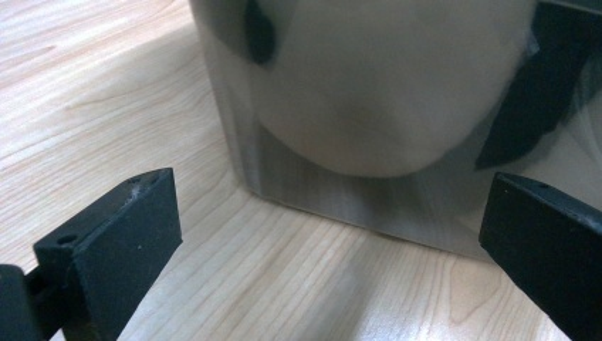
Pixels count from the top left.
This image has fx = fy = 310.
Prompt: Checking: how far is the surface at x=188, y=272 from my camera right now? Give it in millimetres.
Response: 133 millimetres.

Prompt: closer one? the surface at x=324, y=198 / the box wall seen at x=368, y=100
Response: The box wall seen at x=368, y=100.

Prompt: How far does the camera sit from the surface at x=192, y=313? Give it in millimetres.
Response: 124 millimetres.

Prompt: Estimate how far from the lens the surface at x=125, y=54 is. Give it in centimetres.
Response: 20.8 centimetres.

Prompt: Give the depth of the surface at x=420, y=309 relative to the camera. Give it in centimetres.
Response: 13.7 centimetres.

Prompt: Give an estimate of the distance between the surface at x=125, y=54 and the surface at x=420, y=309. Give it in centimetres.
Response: 23.4 centimetres.

